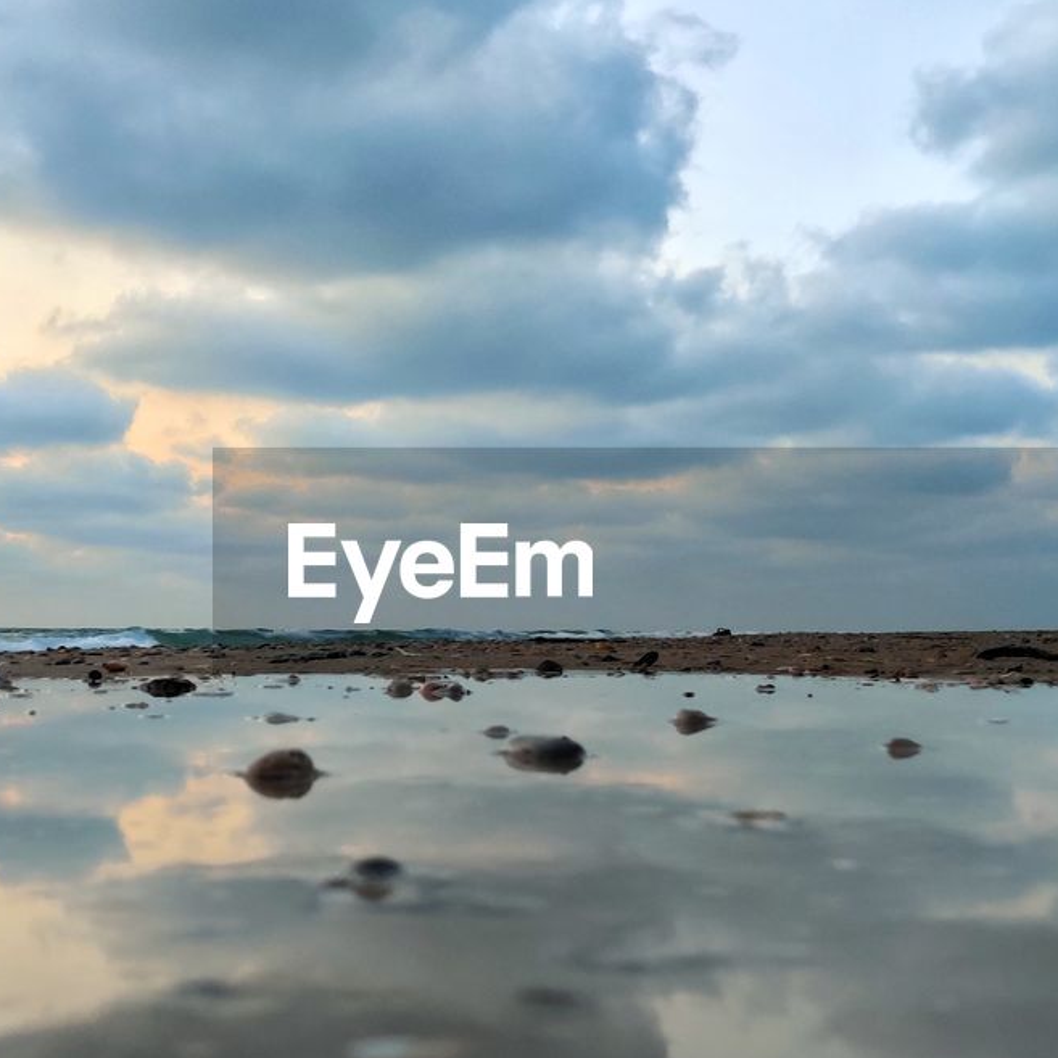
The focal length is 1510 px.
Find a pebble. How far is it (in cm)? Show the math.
Pixel: (405, 1052)
Endpoints: (348, 1052), (464, 1050)
Apparent span = √((464 - 348)² + (1052 - 1050)²) = 116 px
Actual span ≈ 2.3 cm
Distance = focal length × actual span / apparent span = 1510 × 2.3 / 116 = 29.9 cm
